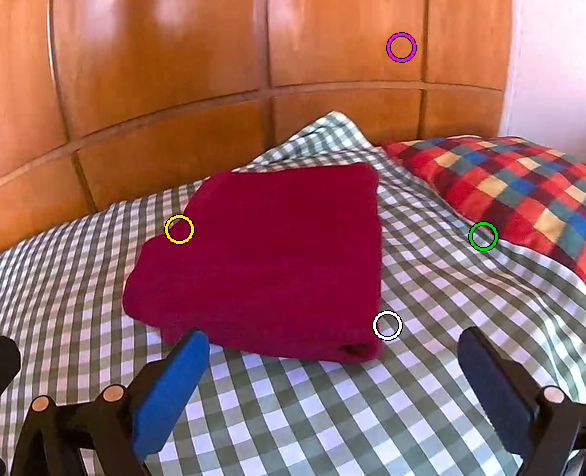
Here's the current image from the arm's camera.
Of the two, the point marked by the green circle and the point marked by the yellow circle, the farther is the point marked by the green circle.
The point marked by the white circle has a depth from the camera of 27.5 centimeters.
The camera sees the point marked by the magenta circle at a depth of 64.7 centimeters.
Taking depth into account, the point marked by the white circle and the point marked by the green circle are 21.2 centimeters apart.
